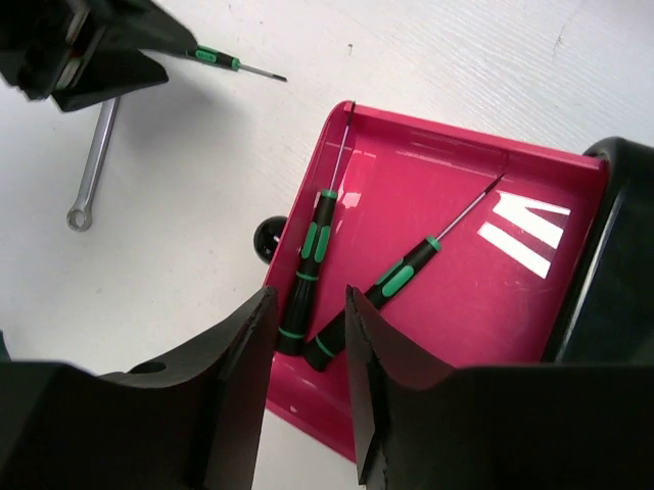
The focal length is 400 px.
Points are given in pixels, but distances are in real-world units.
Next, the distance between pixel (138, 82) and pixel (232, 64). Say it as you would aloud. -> one hundred eight millimetres
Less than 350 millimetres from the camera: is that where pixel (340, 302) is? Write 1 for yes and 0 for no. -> 1
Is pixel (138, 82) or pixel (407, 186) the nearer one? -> pixel (407, 186)
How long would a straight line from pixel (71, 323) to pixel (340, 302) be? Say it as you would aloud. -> three hundred seven millimetres
